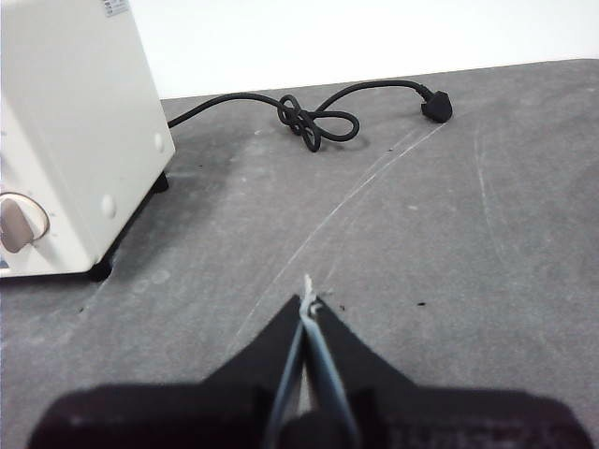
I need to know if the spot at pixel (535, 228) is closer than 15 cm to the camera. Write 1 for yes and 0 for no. 0
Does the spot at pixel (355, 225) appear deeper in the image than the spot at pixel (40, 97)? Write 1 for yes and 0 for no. 1
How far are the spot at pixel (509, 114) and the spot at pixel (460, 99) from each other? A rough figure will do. ~8 cm
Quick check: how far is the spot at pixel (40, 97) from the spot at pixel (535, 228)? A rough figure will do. ~36 cm
